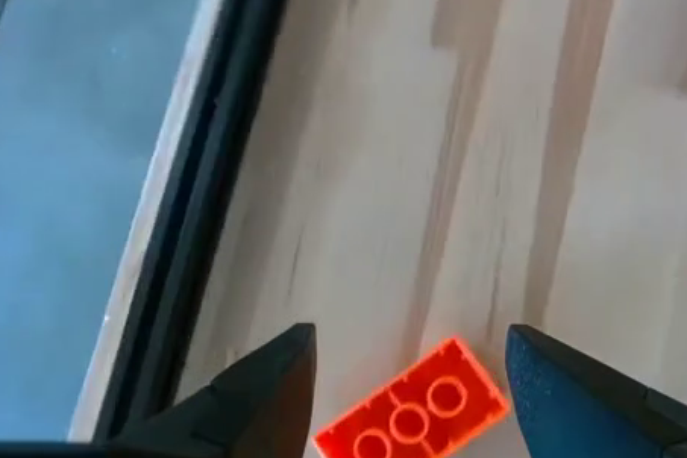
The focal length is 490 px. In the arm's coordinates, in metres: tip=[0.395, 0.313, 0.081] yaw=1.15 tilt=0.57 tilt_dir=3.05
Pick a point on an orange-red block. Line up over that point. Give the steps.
Orange-red block: pixel (440, 402)
Going straight down, the gripper lands at: (442, 351)
Offset right in the image ≈ -0.001 m
Offset up in the image ≈ -0.017 m
Image right, in the arm's axes = (cos(yaw), sin(yaw)) = (cos(1.15), sin(1.15)) = (0.408, 0.913)
Image up, in the arm's axes = (-sin(yaw), cos(yaw)) = (-0.913, 0.408)
Move = offset right × image right + offset up × image up = -0.001 × (0.408, 0.913) + (-0.017) × (-0.913, 0.408) = (0.015, -0.008) m
Target = tip + move = (0.395, 0.313) + (0.015, -0.008) = (0.410, 0.305) m
Distance to move = √(0.015² + (-0.008)²) = 0.017 m
Already lined up (within 0.02 m)? 0.017 < 0.02, so yes
